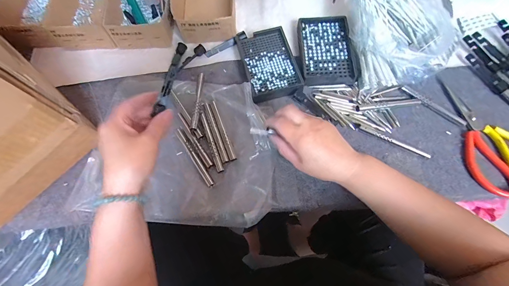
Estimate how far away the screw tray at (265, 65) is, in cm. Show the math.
Edge pixels: (260, 30), (281, 97)
Physical span ≈ 12.4 cm
Span in the image = √((281 − 260)² + (97 − 30)²) = 70 px
Focal length ≈ 240 px
Depth = focal length × physical span / span in the image = 240 × 12.4 / 70 = 42.5 cm
